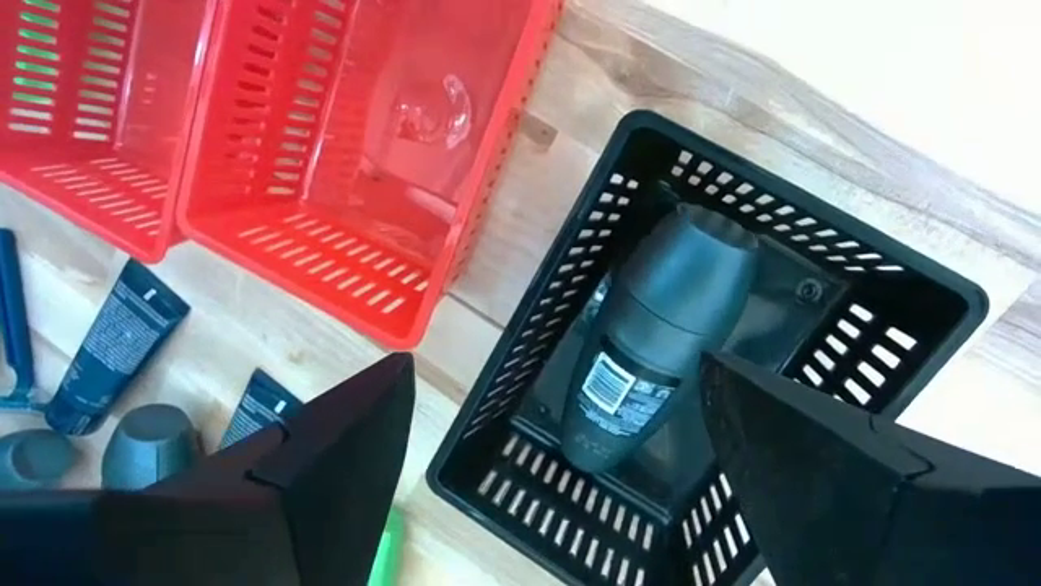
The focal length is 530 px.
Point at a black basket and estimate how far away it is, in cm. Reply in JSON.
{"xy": [609, 534], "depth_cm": 21.3}
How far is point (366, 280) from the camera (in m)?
0.217
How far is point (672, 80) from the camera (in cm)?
20.1
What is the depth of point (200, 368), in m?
0.295
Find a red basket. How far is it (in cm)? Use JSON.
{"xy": [363, 98], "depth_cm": 23.6}
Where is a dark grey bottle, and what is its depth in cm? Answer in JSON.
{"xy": [677, 293], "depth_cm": 17.1}
